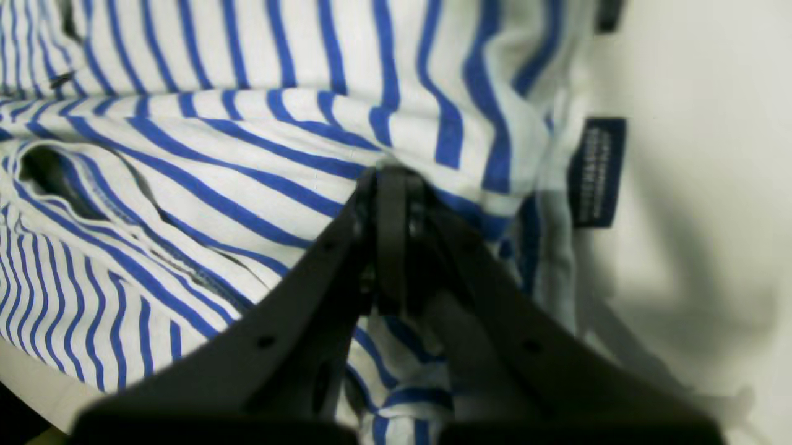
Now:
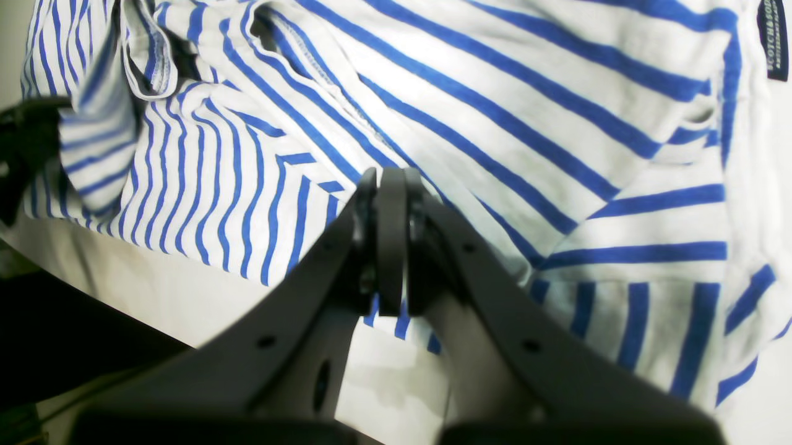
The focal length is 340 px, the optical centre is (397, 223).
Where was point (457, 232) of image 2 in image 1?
on the gripper
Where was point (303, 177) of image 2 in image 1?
[142, 297]
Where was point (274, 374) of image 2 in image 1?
on the gripper
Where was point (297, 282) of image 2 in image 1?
on the gripper
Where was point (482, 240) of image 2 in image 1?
on the gripper
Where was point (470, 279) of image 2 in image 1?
on the gripper
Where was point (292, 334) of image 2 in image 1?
on the gripper
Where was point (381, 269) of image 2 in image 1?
on the gripper
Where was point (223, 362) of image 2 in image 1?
on the gripper
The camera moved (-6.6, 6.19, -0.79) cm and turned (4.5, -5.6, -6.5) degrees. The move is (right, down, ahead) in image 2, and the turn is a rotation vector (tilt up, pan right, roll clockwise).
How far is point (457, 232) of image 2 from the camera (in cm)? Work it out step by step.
Match in image 1: it moves with the camera, so can't triangulate
Depth ≈ 8.9 cm
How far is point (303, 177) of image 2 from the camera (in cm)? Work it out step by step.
Match in image 1: (142, 297)
Lens distortion: small
With the camera's turn undone = (142, 297) rotated by (-4.5, 5.6, 6.5) degrees = (179, 293)
Disparity in x = 179 - 303 = -124 px
Pixels from centre = 179 - 397 = -218 px
Depth = (focal length × move right - pixels from centre × move ahead) / disparity = (340 × (-6.6) - (-218) × (-0.79)) / (-124) = (-2244 - 172.22) / (-124) = -2416.22 / (-124) = 19.5 cm
